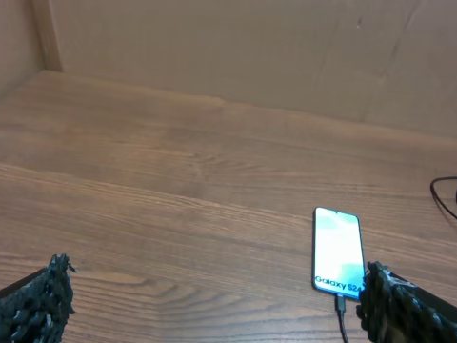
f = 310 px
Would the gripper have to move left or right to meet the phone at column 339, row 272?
right
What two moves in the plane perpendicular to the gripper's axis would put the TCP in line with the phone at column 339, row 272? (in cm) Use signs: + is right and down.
17.3, 25.7
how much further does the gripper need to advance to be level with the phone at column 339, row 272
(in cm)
26.9
